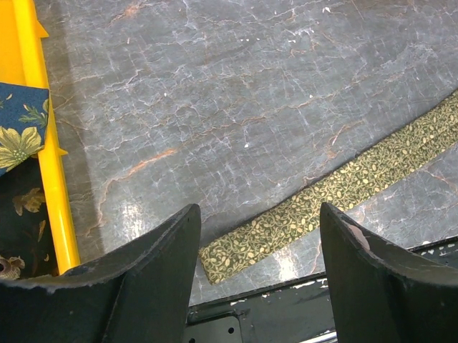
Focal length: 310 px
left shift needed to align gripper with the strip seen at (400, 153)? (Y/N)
N
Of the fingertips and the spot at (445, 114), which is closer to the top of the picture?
The spot at (445, 114) is nearer the top of the picture than the fingertips.
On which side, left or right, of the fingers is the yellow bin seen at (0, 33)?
Left, no doubt.
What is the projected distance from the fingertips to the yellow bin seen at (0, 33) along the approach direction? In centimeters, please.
The yellow bin seen at (0, 33): 22.3 centimeters.
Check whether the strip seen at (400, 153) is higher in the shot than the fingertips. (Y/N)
Y.
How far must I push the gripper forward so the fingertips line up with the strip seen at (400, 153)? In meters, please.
Around 0.191 meters to go.
